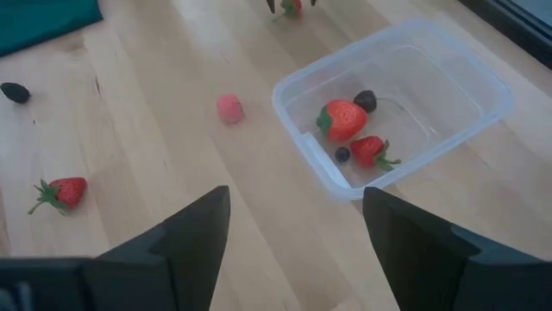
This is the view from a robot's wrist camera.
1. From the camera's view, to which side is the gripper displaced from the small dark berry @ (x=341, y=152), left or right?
left
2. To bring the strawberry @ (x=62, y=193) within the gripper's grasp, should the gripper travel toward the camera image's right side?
no
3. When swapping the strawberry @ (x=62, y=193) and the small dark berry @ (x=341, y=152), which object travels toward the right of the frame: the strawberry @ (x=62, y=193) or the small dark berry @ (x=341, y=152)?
the strawberry
